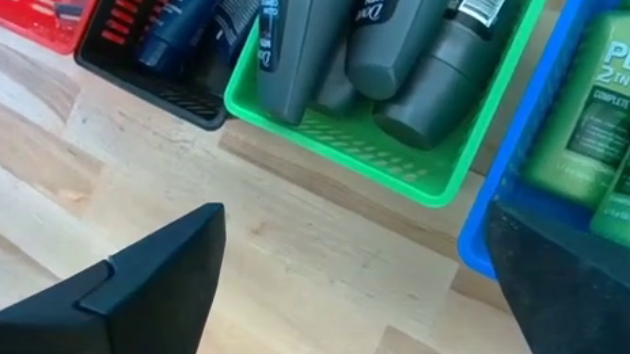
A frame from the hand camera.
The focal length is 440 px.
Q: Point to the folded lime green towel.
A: I'd need a view that shows the folded lime green towel, and this one doesn't.
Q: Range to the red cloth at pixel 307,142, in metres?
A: There isn't a red cloth in this view.
Q: Find the black basket. Give the pixel, then the depth in metres.
A: 150,52, 0.261 m
Q: I want to know how far point 614,273 is from the camera. Use metres.
A: About 0.068 m.
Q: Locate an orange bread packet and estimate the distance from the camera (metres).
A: This image doesn't seem to have an orange bread packet in it.
Q: depth of point 604,217
Use metres.
A: About 0.163 m.
